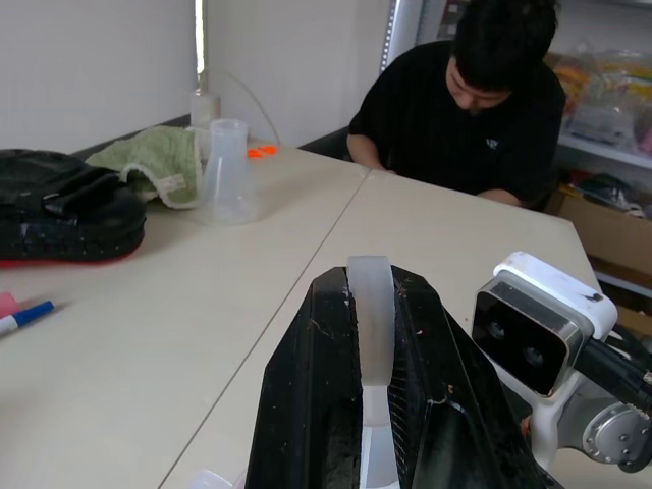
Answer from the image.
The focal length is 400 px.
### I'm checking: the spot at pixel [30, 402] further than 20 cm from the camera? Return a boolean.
true

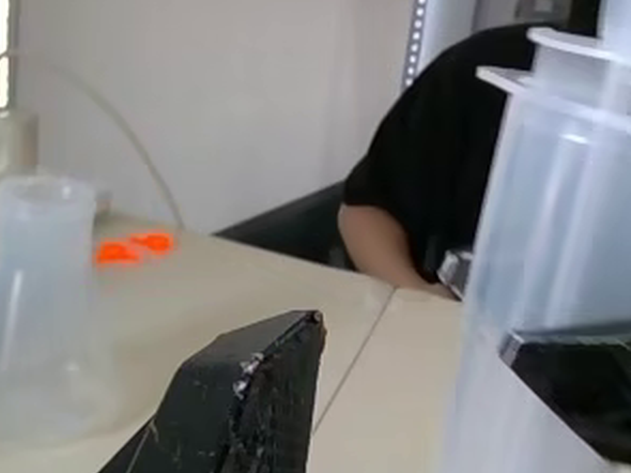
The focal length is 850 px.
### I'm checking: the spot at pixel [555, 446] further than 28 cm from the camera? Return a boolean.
false

